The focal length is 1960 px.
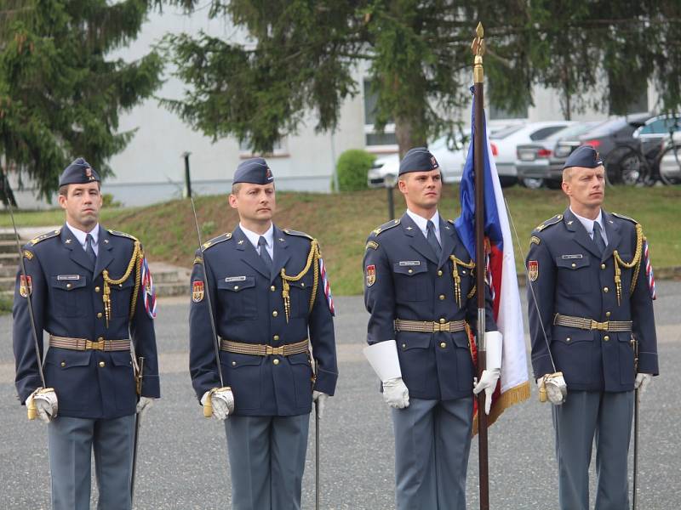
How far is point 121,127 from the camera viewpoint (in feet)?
162

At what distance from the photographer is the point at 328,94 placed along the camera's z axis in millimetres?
31522

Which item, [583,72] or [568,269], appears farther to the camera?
[583,72]

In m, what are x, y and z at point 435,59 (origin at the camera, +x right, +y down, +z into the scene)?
(1.37, -2.82, 28.28)

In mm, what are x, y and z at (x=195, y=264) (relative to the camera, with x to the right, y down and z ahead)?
(-660, 45, 8895)

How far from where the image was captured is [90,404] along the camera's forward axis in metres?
8.74

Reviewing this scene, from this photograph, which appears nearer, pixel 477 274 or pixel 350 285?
pixel 477 274

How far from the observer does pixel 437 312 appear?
912 centimetres

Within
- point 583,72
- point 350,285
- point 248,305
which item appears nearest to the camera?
point 248,305

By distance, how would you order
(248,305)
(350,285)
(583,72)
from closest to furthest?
(248,305) < (350,285) < (583,72)

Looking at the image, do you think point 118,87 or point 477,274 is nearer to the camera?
point 477,274

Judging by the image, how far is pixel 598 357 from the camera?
30.7 feet

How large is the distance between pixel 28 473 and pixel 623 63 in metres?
19.7

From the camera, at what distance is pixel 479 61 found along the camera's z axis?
29.0ft

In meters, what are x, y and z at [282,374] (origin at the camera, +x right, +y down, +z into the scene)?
(-0.26, 0.54, 8.84)

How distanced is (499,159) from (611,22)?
40.7ft

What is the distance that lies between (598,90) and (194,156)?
19.9 metres

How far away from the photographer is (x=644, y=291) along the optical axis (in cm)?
965

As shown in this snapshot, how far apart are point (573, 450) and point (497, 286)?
868 mm

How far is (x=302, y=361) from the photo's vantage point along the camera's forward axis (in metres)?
9.03

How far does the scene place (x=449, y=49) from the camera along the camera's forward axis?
30654 mm

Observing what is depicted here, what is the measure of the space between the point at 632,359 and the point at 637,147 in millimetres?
29189

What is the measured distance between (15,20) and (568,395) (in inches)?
770
